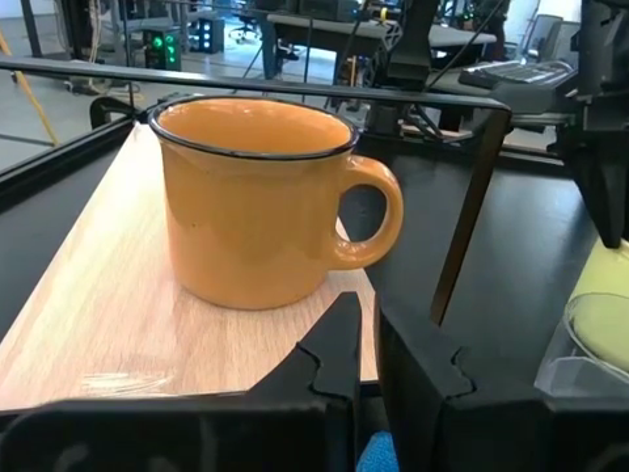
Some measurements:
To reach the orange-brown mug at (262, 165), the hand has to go left.
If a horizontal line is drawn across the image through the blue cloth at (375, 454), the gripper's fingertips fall above it.
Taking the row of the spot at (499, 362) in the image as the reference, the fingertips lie above it.
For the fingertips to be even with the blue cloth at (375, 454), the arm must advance 5 cm.
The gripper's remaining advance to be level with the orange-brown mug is 9 cm.
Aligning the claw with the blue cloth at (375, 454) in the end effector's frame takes 1 cm right and 11 cm down.
